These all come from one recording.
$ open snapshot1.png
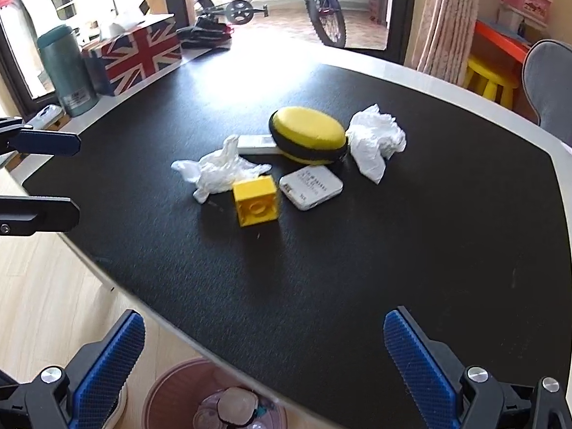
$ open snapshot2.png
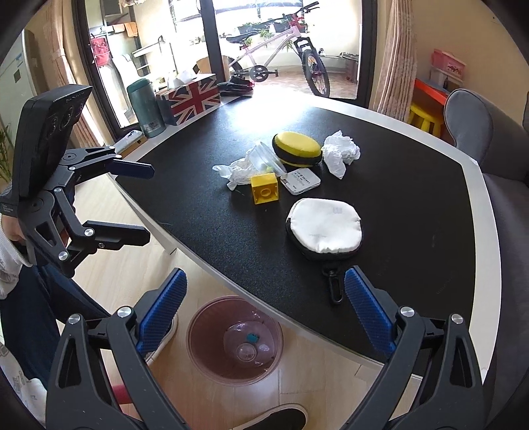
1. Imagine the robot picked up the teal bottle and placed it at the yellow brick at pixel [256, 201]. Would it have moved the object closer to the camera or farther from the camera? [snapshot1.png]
Closer
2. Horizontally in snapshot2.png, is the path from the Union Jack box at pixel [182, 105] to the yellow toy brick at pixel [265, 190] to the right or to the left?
Right
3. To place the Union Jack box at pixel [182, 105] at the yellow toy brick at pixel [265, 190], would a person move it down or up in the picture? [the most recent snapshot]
Down
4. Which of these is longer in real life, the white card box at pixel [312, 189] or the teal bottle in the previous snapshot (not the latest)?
The teal bottle
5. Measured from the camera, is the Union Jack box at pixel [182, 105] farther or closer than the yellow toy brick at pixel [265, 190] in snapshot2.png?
Farther
